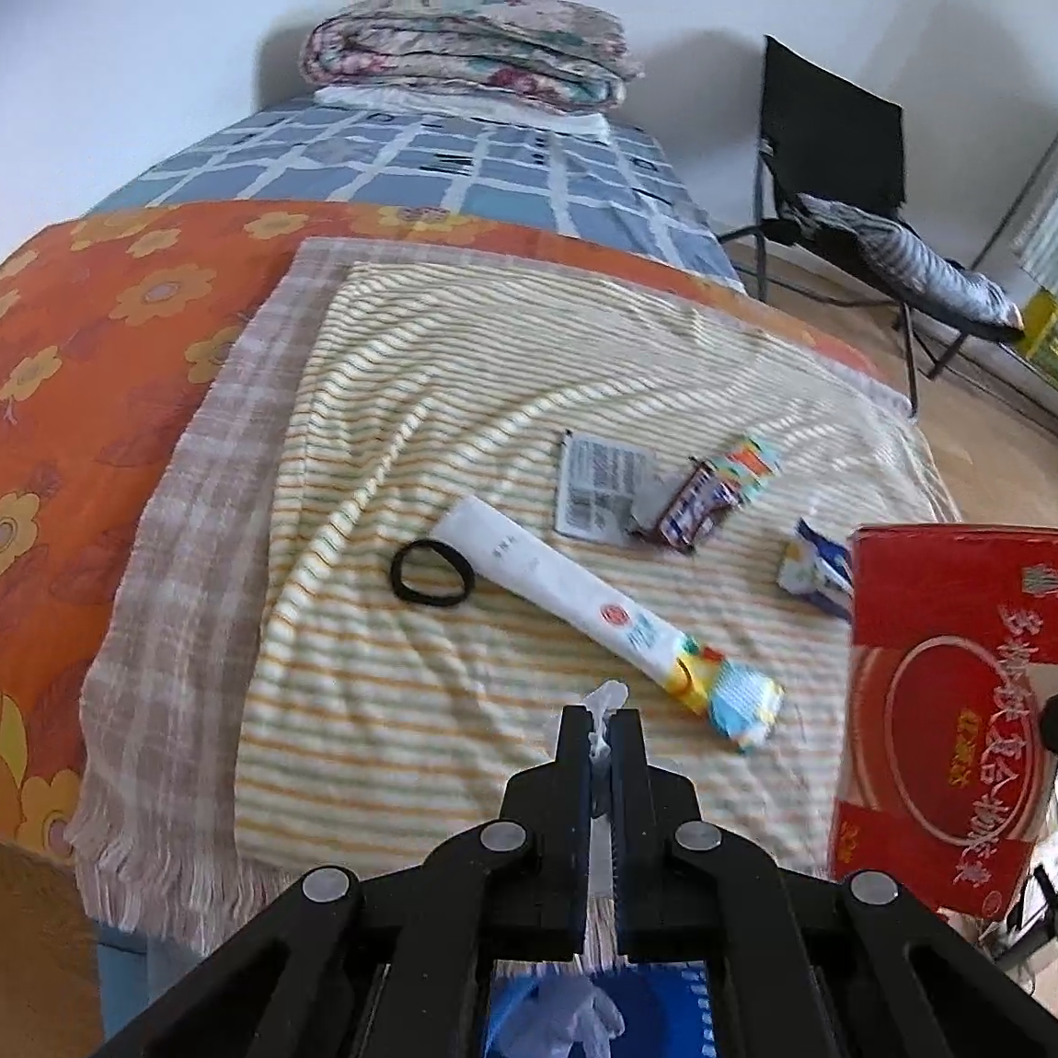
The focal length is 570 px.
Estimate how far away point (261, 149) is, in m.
0.611
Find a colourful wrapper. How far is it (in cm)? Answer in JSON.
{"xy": [749, 459], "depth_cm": 39.0}
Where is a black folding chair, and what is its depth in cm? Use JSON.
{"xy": [833, 156], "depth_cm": 116.0}
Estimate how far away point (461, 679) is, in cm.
24.6
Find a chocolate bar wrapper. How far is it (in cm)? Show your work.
Position in the image: (696, 502)
Edge pixels: (692, 470), (730, 514)
Size in pixels = sqrt((730 - 692)^2 + (514 - 470)^2) = 58 px
Physical size ≈ 3.6 cm
Distance = focal length * physical size / size in pixels = 570 * 3.6 / 58 = 35.4 cm
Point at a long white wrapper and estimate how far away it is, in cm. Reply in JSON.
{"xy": [558, 580], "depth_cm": 27.4}
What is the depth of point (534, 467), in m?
0.326
